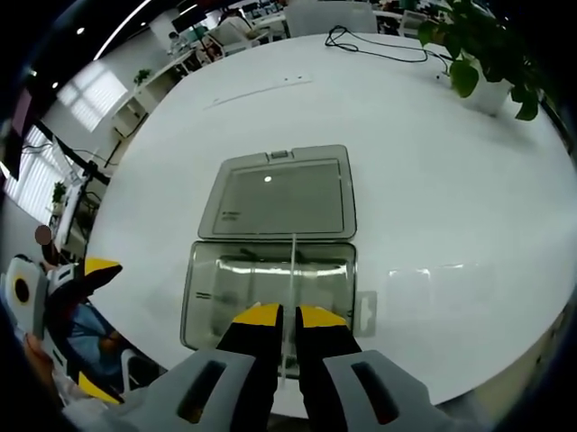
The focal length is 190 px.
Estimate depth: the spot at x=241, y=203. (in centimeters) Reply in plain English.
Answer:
The range from the camera to the spot at x=241, y=203 is 21.0 centimeters.
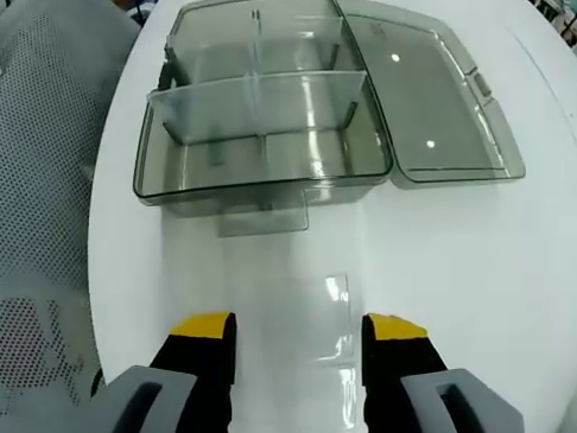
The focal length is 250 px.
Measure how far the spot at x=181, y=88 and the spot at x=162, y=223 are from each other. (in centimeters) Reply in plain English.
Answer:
Straight-line distance, the spot at x=181, y=88 to the spot at x=162, y=223: 8.1 centimeters.
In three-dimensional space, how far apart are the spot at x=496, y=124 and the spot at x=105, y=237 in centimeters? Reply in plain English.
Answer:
The distance of the spot at x=496, y=124 from the spot at x=105, y=237 is about 28.9 centimeters.
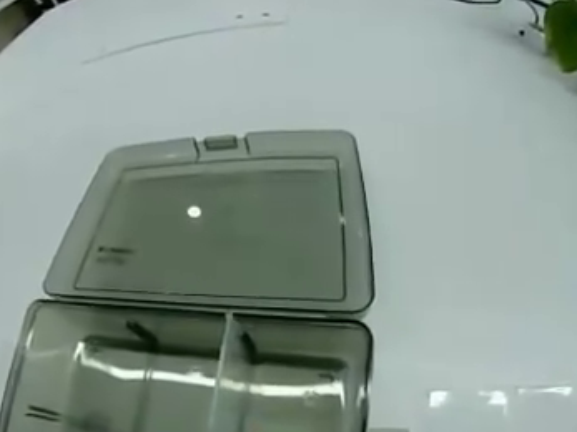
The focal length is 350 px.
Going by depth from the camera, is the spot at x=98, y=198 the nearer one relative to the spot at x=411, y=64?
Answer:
yes
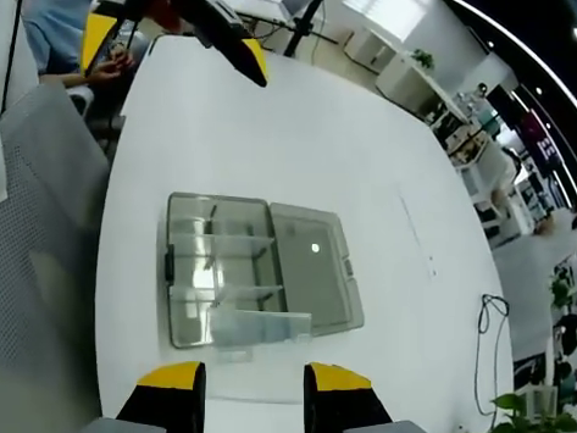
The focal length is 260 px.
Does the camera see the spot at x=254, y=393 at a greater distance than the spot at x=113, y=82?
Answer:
no
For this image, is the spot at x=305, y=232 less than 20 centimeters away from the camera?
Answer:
no
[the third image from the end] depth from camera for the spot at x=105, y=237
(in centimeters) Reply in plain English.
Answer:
From where the picture was taken, the spot at x=105, y=237 is about 14.0 centimeters away.
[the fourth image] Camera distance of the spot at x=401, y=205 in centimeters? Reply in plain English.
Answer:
Looking through the camera, the spot at x=401, y=205 is about 54.2 centimeters away.
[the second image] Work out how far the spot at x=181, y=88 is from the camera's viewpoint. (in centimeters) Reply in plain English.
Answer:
From the lens, the spot at x=181, y=88 is about 10.1 centimeters away.
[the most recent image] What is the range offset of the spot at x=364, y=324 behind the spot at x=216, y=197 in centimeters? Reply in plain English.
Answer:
The spot at x=364, y=324 sits deeper in the scene than the spot at x=216, y=197, by 6.0 centimeters.
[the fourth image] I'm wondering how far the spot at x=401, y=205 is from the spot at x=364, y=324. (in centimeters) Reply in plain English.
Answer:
The Euclidean distance from the spot at x=364, y=324 to the spot at x=401, y=205 measures 30.5 centimeters.
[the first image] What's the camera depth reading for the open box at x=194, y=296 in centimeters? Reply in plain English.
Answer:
The range from the camera to the open box at x=194, y=296 is 17.0 centimeters.
